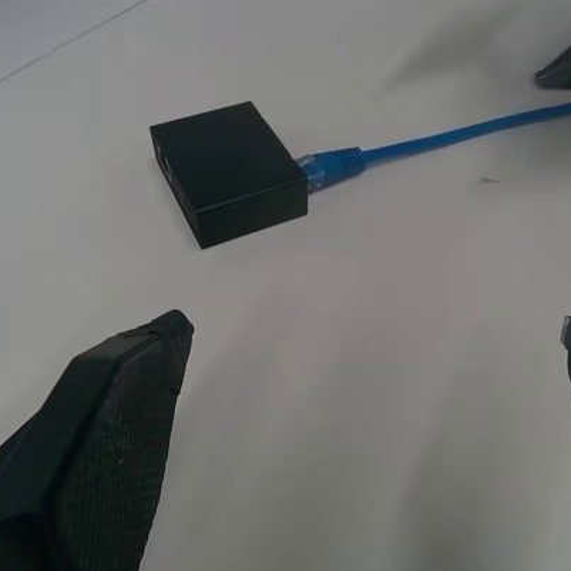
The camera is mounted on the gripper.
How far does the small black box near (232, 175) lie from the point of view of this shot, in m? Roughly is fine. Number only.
0.21

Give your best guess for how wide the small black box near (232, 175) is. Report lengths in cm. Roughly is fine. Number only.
4

